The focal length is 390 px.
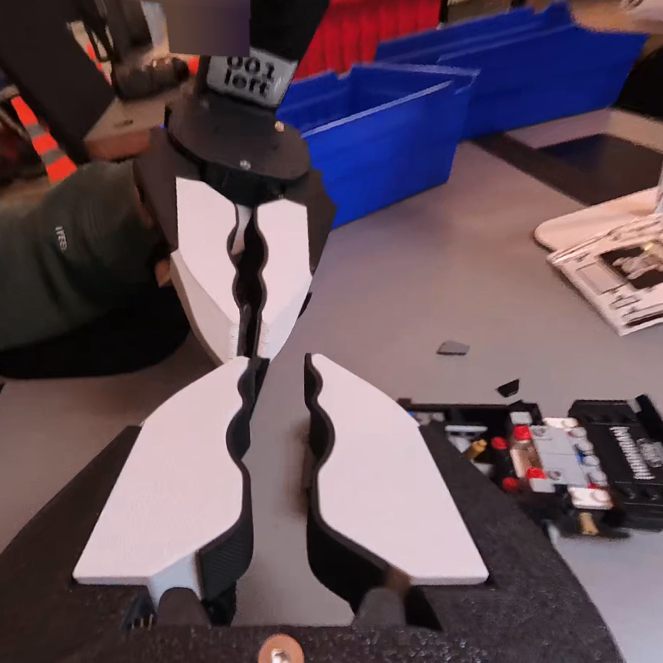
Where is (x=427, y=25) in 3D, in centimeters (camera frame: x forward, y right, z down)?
(77.6, 15.0, -50.4)

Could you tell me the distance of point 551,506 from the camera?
174 millimetres

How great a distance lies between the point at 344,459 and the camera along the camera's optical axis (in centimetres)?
8.3

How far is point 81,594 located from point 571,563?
0.204m

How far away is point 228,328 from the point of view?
15.4cm

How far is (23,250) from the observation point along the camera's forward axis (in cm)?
29.5

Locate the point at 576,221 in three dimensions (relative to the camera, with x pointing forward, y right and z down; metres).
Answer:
(0.406, 0.215, -0.092)

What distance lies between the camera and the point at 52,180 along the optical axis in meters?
1.940

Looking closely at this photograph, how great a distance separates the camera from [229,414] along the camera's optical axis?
94 millimetres

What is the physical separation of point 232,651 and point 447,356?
0.262 metres

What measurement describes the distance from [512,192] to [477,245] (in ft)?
0.391

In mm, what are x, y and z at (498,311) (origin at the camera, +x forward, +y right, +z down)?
(323, 123, -10)

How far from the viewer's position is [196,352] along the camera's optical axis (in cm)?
31.3

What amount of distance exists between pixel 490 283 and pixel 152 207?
0.275 meters

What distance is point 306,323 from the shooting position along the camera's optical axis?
0.331 metres

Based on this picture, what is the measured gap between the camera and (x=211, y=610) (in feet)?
0.536

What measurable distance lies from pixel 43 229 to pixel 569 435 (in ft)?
1.232
